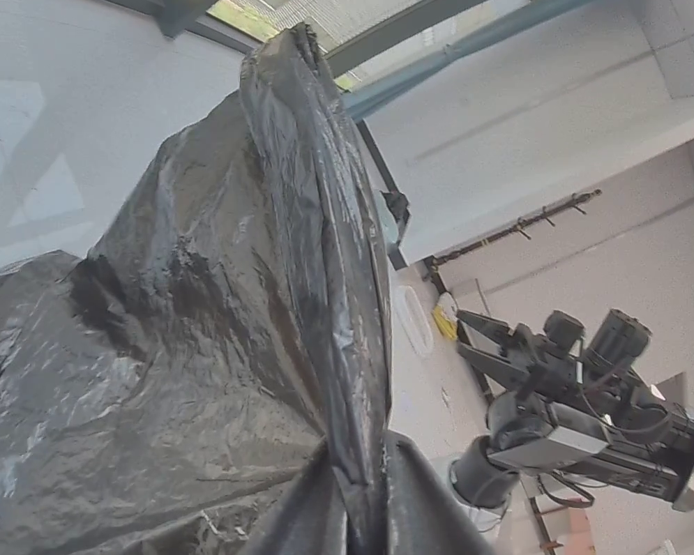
The camera is separated from the surface at x=611, y=190 by 2.88 m.
The segment joining the surface at x=434, y=304 and the surface at x=591, y=356 has a length of 3.02 m.
Comparing the surface at x=446, y=441 with the surface at x=389, y=134, the nearer to the camera is the surface at x=446, y=441.
